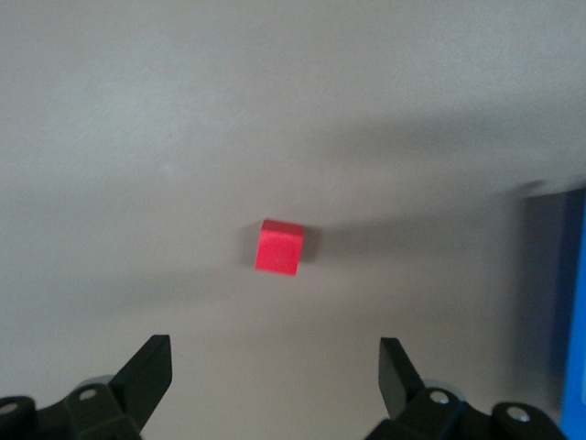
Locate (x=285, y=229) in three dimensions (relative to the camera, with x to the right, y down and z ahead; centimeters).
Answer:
(-0.9, 0.5, 29.2)

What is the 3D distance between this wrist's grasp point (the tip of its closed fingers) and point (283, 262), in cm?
12.7

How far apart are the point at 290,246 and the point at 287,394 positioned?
16.5 cm

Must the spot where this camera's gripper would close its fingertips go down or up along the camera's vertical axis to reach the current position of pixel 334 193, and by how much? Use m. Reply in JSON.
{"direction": "up", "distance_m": 0.087}

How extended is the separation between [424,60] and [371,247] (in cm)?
15.4

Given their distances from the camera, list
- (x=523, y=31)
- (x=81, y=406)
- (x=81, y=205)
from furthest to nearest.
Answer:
(x=81, y=205), (x=523, y=31), (x=81, y=406)

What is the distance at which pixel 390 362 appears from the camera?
5.07 inches

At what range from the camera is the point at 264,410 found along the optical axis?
0.356m

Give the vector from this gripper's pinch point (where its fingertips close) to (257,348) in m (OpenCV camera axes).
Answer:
(-0.026, 0.057, 0.174)

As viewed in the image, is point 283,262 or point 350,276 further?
point 350,276

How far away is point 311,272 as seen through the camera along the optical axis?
1.040 ft

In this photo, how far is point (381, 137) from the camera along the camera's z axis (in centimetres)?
28.6

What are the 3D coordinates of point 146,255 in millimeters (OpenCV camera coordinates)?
(-134, 28, 317)

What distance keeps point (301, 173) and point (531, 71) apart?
193 millimetres

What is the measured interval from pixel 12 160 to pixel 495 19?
0.402m

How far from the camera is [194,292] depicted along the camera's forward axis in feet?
1.066

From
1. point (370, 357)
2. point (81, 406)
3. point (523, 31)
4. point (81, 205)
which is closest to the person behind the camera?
point (81, 406)

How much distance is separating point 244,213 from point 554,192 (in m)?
0.261

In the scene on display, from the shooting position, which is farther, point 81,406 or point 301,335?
point 301,335

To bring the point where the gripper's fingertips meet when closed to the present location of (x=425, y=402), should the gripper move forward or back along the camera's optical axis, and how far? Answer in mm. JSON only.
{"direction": "back", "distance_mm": 62}

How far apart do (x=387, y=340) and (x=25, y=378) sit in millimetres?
387

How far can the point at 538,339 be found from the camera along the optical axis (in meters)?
0.326

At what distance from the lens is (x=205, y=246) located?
1.028ft

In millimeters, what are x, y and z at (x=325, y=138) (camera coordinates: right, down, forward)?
(24, -69, 288)

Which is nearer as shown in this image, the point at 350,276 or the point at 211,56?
the point at 211,56

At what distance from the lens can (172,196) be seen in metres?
0.303

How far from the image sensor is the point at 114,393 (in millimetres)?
114
